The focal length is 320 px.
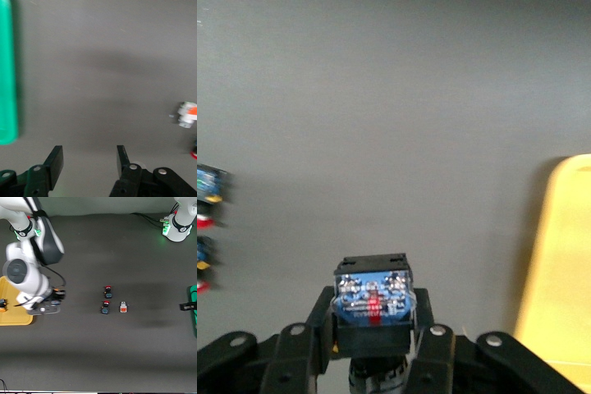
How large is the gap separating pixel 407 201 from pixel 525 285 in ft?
0.663

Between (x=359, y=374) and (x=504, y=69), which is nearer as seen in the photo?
(x=359, y=374)

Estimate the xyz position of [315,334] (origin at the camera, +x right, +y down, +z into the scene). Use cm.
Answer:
(-3.0, 5.3, 12.0)

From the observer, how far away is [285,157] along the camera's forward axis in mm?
407

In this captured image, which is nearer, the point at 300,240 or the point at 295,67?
the point at 295,67

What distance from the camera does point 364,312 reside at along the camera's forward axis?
0.139 meters

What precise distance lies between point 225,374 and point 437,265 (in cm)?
36.0

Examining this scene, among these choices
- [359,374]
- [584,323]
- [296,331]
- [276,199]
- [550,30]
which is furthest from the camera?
[584,323]

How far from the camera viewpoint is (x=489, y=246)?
1.403 feet

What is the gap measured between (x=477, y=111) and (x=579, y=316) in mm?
324

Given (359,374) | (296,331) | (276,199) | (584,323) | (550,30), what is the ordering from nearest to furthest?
(296,331) → (359,374) → (550,30) → (276,199) → (584,323)

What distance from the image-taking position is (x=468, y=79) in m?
0.378

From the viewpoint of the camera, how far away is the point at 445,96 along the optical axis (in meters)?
0.384

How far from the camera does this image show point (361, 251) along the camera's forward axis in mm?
436

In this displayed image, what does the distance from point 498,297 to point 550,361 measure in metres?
0.135

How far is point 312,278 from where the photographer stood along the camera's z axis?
1.470ft

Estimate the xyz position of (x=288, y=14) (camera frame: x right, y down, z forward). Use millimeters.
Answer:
(-123, -213, 366)

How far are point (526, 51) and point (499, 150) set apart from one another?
0.385ft

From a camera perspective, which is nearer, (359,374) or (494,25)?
(359,374)

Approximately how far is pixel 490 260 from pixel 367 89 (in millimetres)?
276

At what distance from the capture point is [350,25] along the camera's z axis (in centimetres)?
36.7

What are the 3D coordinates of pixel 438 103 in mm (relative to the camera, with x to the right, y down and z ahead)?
(54, -114, 386)

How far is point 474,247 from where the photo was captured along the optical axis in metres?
0.429
